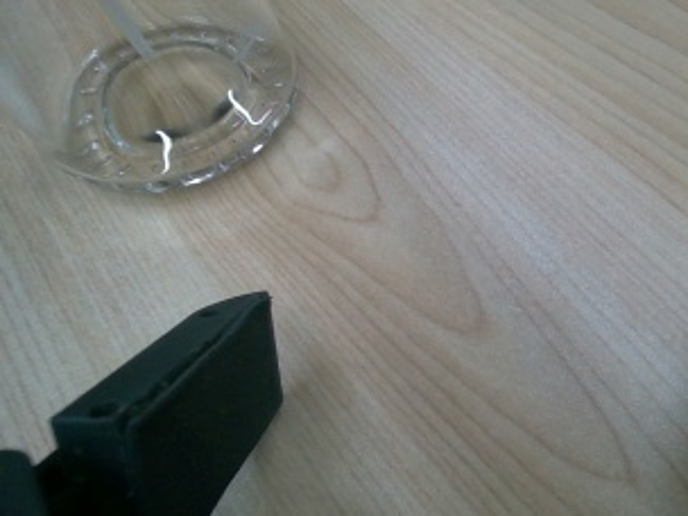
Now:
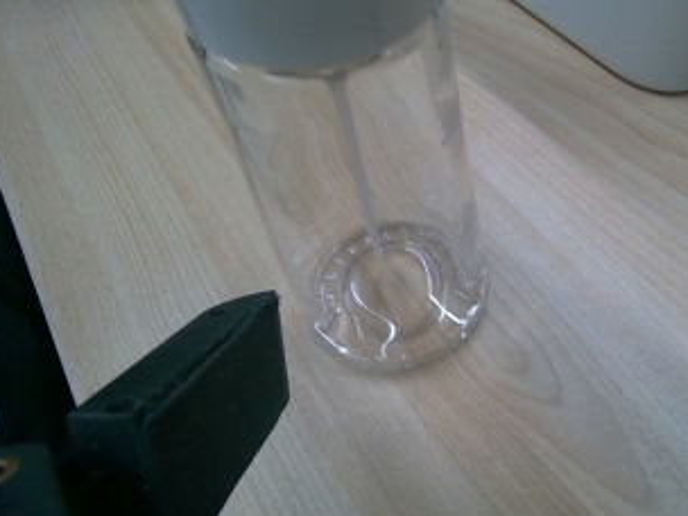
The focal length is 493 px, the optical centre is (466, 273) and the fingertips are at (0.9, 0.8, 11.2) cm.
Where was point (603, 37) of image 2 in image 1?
out of view
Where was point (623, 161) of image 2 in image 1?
out of view
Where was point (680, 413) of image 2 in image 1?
[532, 225]
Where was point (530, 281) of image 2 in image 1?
[356, 86]
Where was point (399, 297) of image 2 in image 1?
[176, 104]
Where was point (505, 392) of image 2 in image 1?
[307, 212]
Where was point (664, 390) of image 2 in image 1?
[515, 200]
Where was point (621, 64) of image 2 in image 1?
out of view
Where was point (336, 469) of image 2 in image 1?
[65, 313]
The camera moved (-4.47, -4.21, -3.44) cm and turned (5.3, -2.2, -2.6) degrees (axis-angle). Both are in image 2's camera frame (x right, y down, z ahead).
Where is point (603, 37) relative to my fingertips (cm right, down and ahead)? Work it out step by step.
Same point in image 1: out of view, so can't triangulate
Depth by eye: about 22.5 cm
Right of the camera = (x - centre x) * depth / focal length = (603 - 466) * 22.5 / 493 = 6.3 cm
Down from the camera = (y - centre y) * depth / focal length = (37 - 273) * 22.5 / 493 = -10.8 cm
From the fingertips = (right, down, depth) - fingertips = (6.3, -10.8, 22.5) - (0.9, 0.8, 11.2) = (5.4, -11.6, 11.3) cm
Between the fingers? no
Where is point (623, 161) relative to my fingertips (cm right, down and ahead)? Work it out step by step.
Same point in image 1: out of view, so can't triangulate
Depth by eye: about 20.3 cm
Right of the camera = (x - centre x) * depth / focal length = (623 - 466) * 20.3 / 493 = 6.5 cm
Down from the camera = (y - centre y) * depth / focal length = (161 - 273) * 20.3 / 493 = -4.6 cm
From the fingertips = (right, down, depth) - fingertips = (6.5, -4.6, 20.3) - (0.9, 0.8, 11.2) = (5.6, -5.4, 9.1) cm
Between the fingers? no
